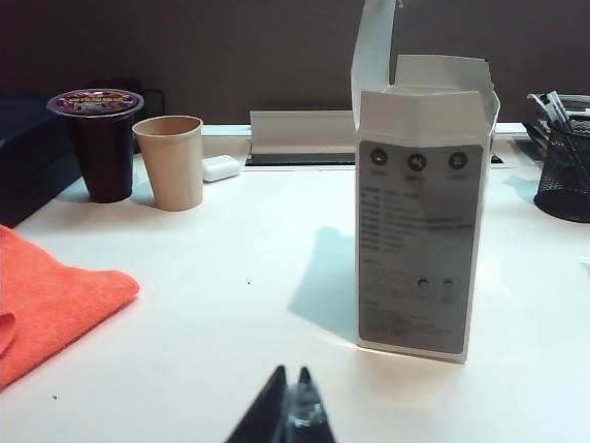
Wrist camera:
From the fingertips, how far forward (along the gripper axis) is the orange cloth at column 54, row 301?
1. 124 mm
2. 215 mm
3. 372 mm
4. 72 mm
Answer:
2
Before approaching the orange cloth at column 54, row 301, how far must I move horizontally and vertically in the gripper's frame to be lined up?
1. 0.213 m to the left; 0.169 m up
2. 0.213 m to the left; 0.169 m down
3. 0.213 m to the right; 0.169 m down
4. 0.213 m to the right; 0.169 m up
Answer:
2
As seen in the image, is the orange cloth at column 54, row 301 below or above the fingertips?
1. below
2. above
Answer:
2
